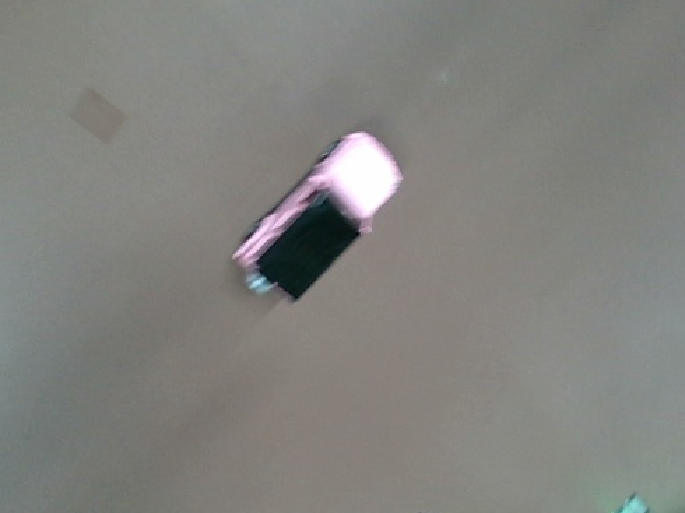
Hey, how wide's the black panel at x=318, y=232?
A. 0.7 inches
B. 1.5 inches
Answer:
B. 1.5 inches
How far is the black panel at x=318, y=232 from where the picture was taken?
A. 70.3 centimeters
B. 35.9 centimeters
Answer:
B. 35.9 centimeters
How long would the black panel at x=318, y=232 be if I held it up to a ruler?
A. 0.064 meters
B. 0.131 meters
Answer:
A. 0.064 meters
